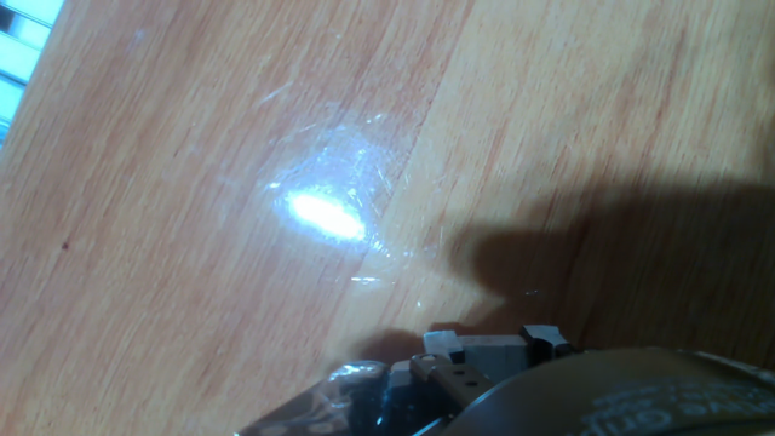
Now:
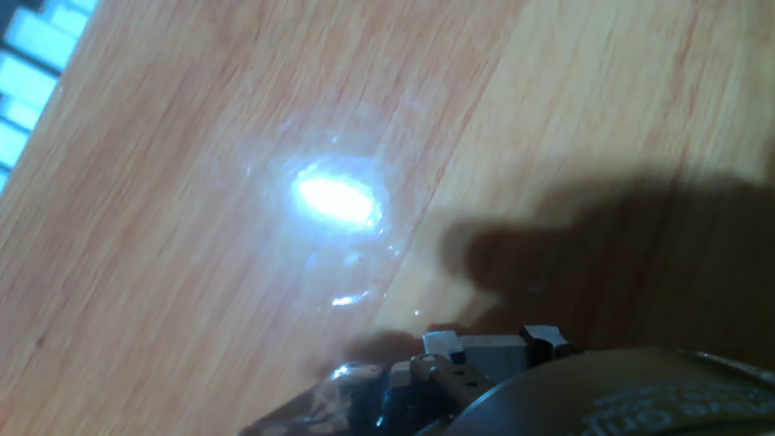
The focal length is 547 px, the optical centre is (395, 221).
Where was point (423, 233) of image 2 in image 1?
[430, 124]
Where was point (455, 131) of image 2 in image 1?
[458, 21]
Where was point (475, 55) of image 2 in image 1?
out of view
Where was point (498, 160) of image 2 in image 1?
[501, 48]
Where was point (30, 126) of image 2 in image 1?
[44, 39]
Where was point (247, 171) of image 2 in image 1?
[255, 71]
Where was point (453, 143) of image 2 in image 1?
[456, 33]
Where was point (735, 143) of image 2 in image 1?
[733, 20]
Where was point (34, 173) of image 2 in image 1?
[50, 84]
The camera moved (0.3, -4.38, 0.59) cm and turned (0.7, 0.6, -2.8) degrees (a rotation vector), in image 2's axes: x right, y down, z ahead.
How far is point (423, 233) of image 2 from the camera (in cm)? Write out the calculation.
Match in image 1: (430, 124)
Lens distortion: small
With the camera's turn undone = (430, 124) rotated by (-0.7, -0.6, 2.8) degrees = (429, 133)
Parallax in y = 133 - 233 = -100 px
Pixels from centre = 133 - 221 = -88 px
Depth = (focal length × move down - pixels from centre × move ahead) / parallax = (547 × (-4.38) - (-88) × 0.59) / (-100) = (-2395.86 - (-51.92)) / (-100) = -2343.94 / (-100) = 23.4 cm
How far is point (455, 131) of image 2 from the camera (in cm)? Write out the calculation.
Match in image 1: (458, 21)
Lens distortion: small
With the camera's turn undone = (458, 21) rotated by (-0.7, -0.6, 2.8) degrees = (461, 32)
Parallax in y = 32 - 131 = -99 px
Pixels from centre = 32 - 221 = -189 px
Depth = (focal length × move down - pixels from centre × move ahead) / parallax = (547 × (-4.38) - (-189) × 0.59) / (-99) = (-2395.86 - (-111.51)) / (-99) = -2284.35 / (-99) = 23.1 cm
